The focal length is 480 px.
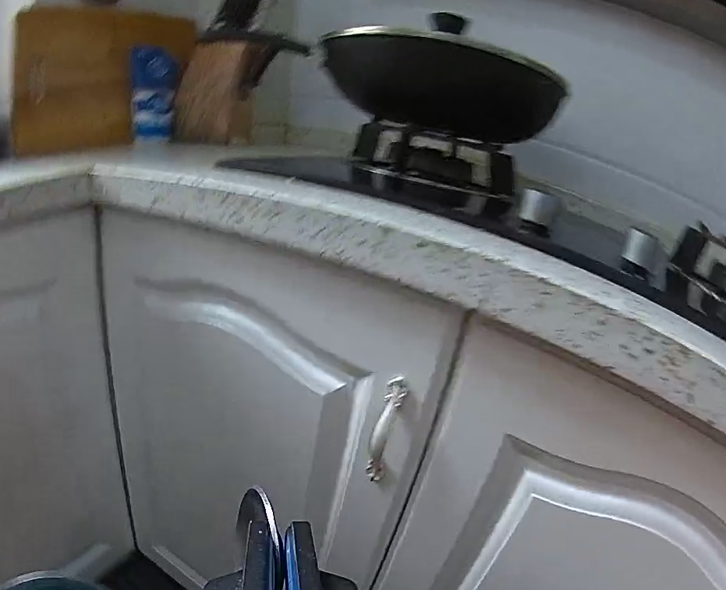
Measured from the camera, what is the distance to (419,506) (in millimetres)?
410

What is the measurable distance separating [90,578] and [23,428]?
37.8 cm

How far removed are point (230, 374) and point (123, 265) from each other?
0.197 meters

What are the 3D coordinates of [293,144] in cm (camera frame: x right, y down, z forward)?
(-13.7, -33.4, 101.8)

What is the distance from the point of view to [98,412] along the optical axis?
2.003 feet

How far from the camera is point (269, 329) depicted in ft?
1.462

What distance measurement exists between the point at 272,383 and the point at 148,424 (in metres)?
0.265

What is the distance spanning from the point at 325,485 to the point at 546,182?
2.123 feet

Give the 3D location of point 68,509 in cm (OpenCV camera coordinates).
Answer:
(-45.4, 31.7, 58.7)

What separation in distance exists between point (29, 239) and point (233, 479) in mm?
378

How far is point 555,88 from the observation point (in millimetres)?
493

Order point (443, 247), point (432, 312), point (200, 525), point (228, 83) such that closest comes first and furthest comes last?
point (443, 247), point (432, 312), point (200, 525), point (228, 83)

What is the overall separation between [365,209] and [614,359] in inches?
8.17

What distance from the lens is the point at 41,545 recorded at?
1.787 ft

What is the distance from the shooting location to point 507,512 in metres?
0.367

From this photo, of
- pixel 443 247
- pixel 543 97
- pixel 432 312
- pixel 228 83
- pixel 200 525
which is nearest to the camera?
pixel 443 247

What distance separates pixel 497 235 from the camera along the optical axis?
0.384 m

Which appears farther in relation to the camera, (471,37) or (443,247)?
(471,37)

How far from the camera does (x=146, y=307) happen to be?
1.729 feet

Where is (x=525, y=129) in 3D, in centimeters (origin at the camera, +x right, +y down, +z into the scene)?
(20.0, -20.7, 54.1)

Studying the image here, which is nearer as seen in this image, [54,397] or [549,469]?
[549,469]

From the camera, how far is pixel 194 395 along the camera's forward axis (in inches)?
20.64

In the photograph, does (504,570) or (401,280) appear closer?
(401,280)
